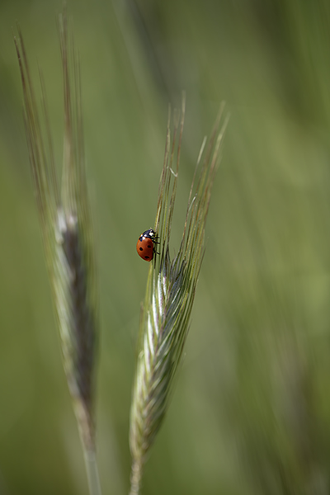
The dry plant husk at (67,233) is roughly 0.012 m across.
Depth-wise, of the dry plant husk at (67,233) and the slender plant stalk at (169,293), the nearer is the slender plant stalk.
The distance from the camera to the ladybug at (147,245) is 0.120 m.
